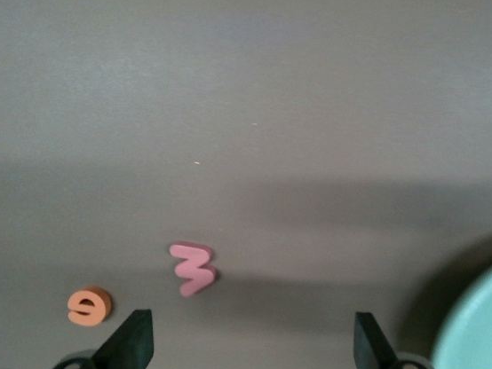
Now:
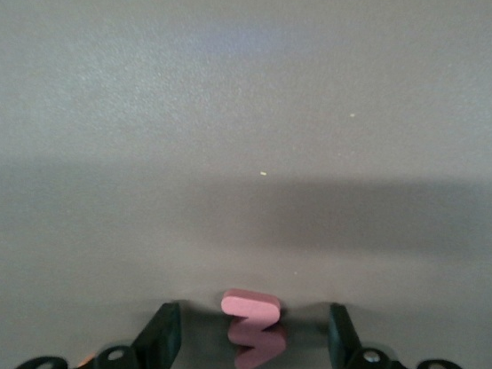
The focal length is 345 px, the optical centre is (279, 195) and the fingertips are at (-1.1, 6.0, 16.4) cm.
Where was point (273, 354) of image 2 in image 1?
[205, 283]
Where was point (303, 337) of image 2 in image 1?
[227, 272]
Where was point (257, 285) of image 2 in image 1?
[195, 238]
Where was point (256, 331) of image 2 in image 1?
[194, 268]
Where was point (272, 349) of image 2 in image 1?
[204, 279]
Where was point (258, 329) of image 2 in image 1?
[195, 267]
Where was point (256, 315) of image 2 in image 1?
[193, 258]
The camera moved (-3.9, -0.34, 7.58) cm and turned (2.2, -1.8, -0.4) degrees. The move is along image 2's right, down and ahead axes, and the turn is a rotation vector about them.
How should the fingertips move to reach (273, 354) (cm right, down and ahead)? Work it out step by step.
In image 1: (205, 283)
Lens distortion: small
Without the rotation = (205, 283) rotated by (-2.2, 1.8, 0.4) degrees = (215, 296)
Shift in x = 215 - 273 = -58 px
Pixels from centre = 215 - 279 = -64 px
Depth = (focal length * move right - pixels from centre * move ahead) / shift = (345 * (-3.9) - (-64) * 7.58) / (-58) = (-1345.5 - (-485.12)) / (-58) = -860.38 / (-58) = 14.8 cm
Right of the camera = (x - centre x) * depth / focal length = (273 - 279) * 14.8 / 345 = -0.3 cm
Down from the camera = (y - centre y) * depth / focal length = (354 - 195) * 14.8 / 345 = 6.8 cm
From the fingertips = (right, down, depth) - fingertips = (-0.3, 6.8, 14.8) - (-1.1, 6.0, 16.4) = (0.8, 0.8, -1.6) cm
Between the fingers? yes
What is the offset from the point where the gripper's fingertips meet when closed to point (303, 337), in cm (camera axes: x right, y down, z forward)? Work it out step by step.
In image 1: (227, 272)
Lens distortion: small
Without the rotation = (227, 272) rotated by (-2.2, 1.8, 0.4) degrees = (237, 285)
Shift in x = 237 - 303 = -66 px
Pixels from centre = 237 - 279 = -42 px
Depth = (focal length * move right - pixels from centre * move ahead) / shift = (345 * (-3.9) - (-42) * 7.58) / (-66) = (-1345.5 - (-318.36)) / (-66) = -1027.14 / (-66) = 15.6 cm
Right of the camera = (x - centre x) * depth / focal length = (303 - 279) * 15.6 / 345 = 1.1 cm
Down from the camera = (y - centre y) * depth / focal length = (337 - 195) * 15.6 / 345 = 6.4 cm
From the fingertips = (right, down, depth) - fingertips = (1.1, 6.4, 15.6) - (-1.1, 6.0, 16.4) = (2.2, 0.4, -0.8) cm
Between the fingers? maybe
